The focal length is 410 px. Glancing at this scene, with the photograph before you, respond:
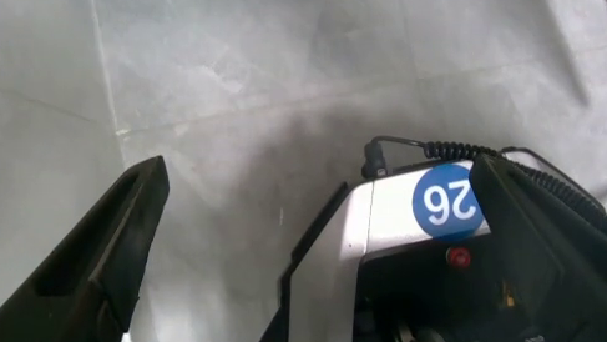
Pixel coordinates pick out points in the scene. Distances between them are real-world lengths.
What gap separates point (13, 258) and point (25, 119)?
16.6cm

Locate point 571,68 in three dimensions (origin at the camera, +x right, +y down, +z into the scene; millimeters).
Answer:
(521, -199, 805)

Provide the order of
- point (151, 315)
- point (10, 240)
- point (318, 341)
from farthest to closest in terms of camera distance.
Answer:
point (151, 315)
point (318, 341)
point (10, 240)

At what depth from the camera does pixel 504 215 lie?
12.1 cm

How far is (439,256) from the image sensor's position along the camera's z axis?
50.8 centimetres

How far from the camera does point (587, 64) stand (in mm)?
807

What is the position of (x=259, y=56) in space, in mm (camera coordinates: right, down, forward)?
(-82, -211, 761)

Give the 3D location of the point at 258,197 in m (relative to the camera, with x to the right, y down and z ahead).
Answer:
(-0.084, 0.050, 0.753)

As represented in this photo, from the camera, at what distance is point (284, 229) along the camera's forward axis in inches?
29.76

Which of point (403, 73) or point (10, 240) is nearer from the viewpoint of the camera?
point (10, 240)

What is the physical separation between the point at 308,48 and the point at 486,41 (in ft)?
1.127

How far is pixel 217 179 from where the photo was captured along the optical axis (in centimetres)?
75.1

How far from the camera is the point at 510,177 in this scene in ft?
0.407

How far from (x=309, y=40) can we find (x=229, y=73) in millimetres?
161

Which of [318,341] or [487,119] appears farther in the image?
[487,119]

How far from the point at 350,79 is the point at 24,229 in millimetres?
573

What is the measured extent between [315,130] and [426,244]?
0.332m

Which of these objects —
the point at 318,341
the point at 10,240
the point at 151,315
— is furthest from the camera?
the point at 151,315

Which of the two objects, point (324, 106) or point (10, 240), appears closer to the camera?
point (10, 240)

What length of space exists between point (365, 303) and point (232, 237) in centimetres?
32.3

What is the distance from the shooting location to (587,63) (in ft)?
2.648

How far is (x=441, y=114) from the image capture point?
30.79 inches

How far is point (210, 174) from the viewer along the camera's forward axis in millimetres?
750
